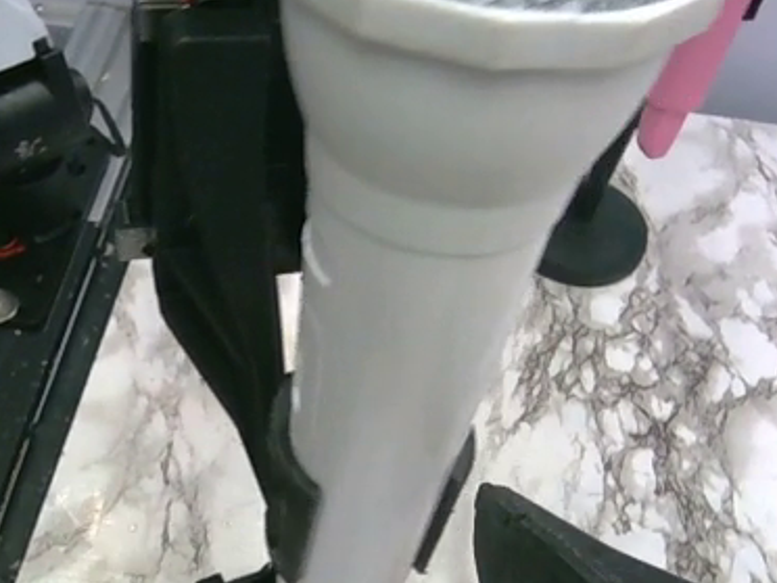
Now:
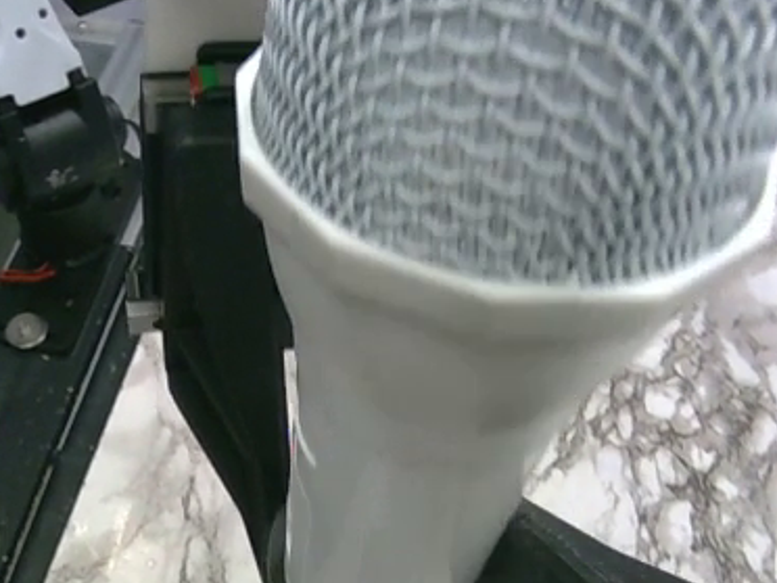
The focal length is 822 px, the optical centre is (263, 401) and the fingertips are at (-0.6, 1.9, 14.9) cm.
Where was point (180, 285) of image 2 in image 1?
[173, 200]
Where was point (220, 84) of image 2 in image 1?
out of view
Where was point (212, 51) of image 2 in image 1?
out of view
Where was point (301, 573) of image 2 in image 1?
[309, 426]
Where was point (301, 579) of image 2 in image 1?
[309, 434]
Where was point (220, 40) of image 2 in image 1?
out of view
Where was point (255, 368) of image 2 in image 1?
[250, 267]
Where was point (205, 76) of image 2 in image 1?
out of view
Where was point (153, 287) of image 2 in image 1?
[143, 212]
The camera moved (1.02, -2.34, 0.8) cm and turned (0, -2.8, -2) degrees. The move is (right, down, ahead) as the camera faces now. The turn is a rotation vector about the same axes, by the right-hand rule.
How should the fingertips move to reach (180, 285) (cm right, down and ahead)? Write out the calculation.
Match in image 1: (173, 200)
Lens distortion: small
Corrected for the turn = (173, 200) rotated by (0, 2.8, 2) degrees = (220, 198)
Parallax in y = 198 - 285 = -87 px
Pixels from centre = 198 - 401 = -203 px
Depth = (focal length · move down - pixels from centre · move ahead) / parallax = (822 · (-2.34) - (-203) · 0.8) / (-87) = (-1923.48 - (-162.4)) / (-87) = -1761.08 / (-87) = 20.2 cm
Right of the camera = (x - centre x) · depth / focal length = (180 - 263) · 20.2 / 822 = -2.0 cm
Down from the camera = (y - centre y) · depth / focal length = (285 - 401) · 20.2 / 822 = -2.9 cm
From the fingertips = (right, down, depth) - fingertips = (-2.0, -2.9, 20.2) - (-0.6, 1.9, 14.9) = (-1.4, -4.8, 5.3) cm
Between the fingers? no
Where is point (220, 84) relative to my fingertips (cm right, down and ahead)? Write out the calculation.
Match in image 1: out of view, so can't triangulate
Estimated depth ≈ 16.4 cm
Right of the camera = (x - centre x) · depth / focal length = (220 - 263) · 16.4 / 822 = -0.9 cm
Down from the camera = (y - centre y) · depth / focal length = (84 - 401) · 16.4 / 822 = -6.3 cm
From the fingertips = (right, down, depth) - fingertips = (-0.9, -6.3, 16.4) - (-0.6, 1.9, 14.9) = (-0.3, -8.2, 1.5) cm
Between the fingers? no
